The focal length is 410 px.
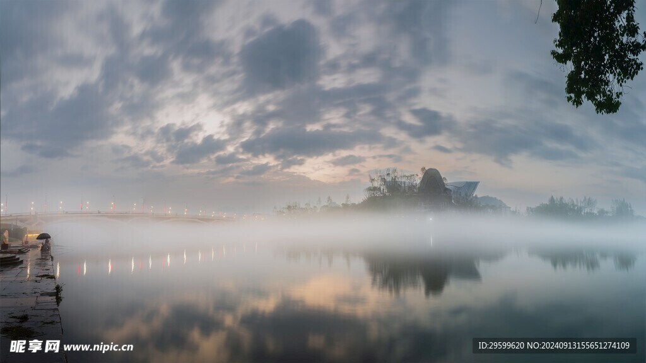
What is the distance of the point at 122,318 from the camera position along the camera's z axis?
26.7 m

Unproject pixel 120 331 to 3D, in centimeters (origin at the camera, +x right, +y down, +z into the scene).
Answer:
(-1164, 860, 2325)

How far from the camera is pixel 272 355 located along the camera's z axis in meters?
19.2

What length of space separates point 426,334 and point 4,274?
2937cm

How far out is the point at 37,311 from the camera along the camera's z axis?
18172mm

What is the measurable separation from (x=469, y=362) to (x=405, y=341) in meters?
3.59

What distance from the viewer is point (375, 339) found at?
2173cm

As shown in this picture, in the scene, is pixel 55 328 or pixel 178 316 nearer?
pixel 55 328

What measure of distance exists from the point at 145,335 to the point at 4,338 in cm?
959

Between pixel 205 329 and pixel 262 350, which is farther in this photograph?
pixel 205 329

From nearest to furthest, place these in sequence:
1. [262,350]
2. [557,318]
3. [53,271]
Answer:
[262,350]
[557,318]
[53,271]

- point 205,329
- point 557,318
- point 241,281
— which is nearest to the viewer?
point 205,329

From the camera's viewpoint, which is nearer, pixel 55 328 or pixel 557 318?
pixel 55 328

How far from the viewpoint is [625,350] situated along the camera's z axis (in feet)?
67.5

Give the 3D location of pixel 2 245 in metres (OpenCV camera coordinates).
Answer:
(-35.78, 7.14, 45.19)

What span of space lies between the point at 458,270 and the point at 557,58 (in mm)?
44779

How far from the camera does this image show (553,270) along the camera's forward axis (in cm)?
5831

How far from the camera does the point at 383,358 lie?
62.1ft

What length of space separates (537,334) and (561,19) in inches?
730

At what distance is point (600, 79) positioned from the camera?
1504cm

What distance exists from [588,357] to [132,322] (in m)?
25.6

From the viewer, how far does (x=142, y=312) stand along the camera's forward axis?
93.2 feet

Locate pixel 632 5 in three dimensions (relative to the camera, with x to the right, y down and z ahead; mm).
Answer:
(10724, -6111, 14039)
